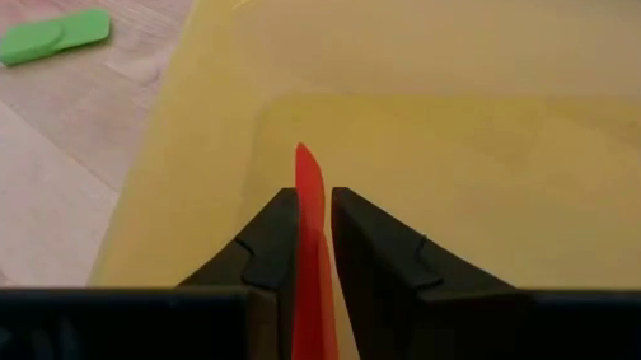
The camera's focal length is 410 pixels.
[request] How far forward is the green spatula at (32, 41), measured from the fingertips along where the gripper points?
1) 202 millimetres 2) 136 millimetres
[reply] 2
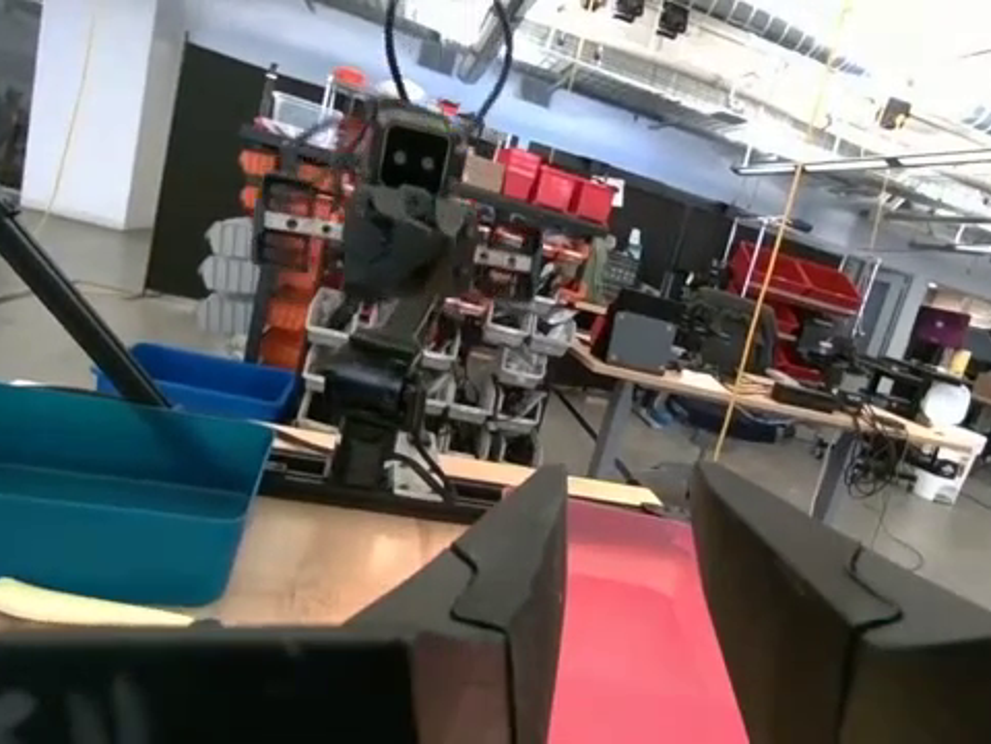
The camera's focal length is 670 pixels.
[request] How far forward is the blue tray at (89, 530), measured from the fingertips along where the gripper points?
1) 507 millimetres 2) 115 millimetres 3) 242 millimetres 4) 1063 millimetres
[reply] 3
